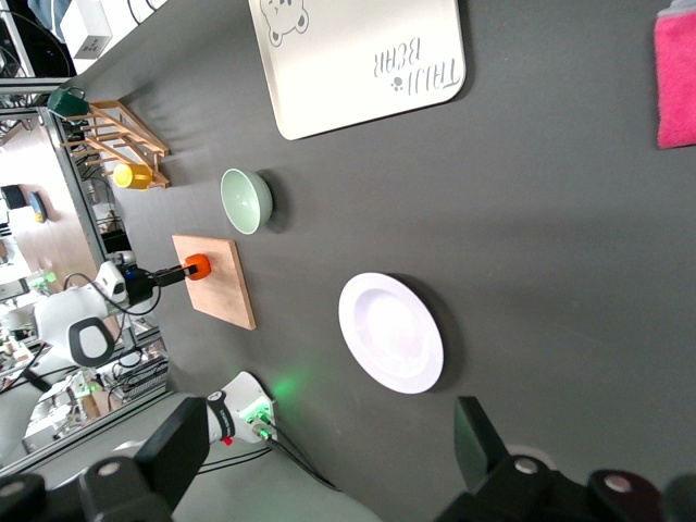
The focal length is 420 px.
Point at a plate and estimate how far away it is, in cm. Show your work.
Position in the image: (389, 331)
Edges: (349, 281), (432, 384)
Size in the image = sqrt((432 - 349)**2 + (384 - 281)**2) = 132 px
Physical size ~ 21.8 cm
Depth = focal length * physical size / size in the image = 420 * 21.8 / 132 = 69.4 cm
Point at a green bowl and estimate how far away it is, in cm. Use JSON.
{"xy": [247, 201], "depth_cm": 87.0}
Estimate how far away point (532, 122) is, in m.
0.471
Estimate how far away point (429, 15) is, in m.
0.511
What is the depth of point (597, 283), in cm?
47.9
